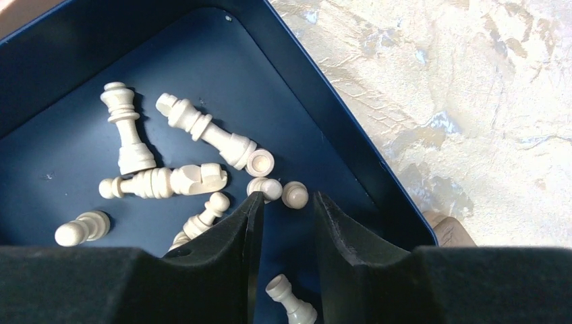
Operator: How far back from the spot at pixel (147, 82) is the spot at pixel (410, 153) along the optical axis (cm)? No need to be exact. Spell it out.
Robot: Three centimetres.
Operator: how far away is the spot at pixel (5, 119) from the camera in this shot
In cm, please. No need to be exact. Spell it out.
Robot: Fourteen centimetres.
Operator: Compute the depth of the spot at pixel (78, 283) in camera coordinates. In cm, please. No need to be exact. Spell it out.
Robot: Three centimetres.
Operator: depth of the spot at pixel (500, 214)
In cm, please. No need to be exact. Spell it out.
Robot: Twenty centimetres.
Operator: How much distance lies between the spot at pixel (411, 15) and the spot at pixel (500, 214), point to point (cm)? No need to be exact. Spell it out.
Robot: Fifteen centimetres.
